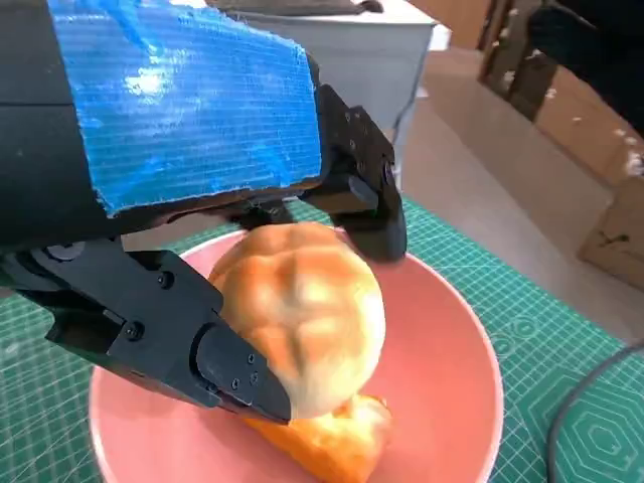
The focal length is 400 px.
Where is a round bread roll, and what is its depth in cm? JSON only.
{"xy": [303, 297], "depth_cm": 12.9}
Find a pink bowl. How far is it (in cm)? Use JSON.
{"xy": [441, 423], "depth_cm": 20.7}
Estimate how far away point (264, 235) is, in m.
0.15
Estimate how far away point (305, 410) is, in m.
0.13
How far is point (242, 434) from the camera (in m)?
0.22
